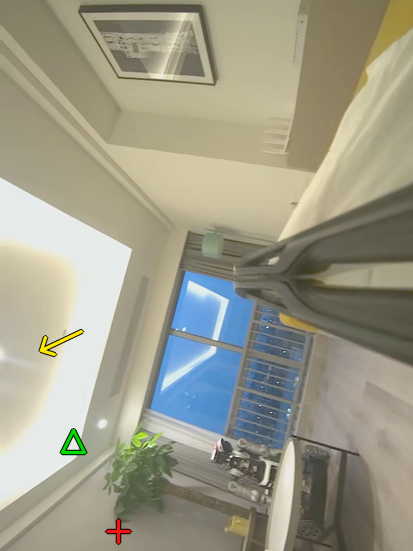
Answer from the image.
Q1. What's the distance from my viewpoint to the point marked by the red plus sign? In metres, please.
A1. 2.09m

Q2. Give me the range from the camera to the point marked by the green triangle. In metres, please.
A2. 2.63m

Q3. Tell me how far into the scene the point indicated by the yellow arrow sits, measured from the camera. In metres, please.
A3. 2.14m

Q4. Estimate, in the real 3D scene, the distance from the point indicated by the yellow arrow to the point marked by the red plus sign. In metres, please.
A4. 1.56m

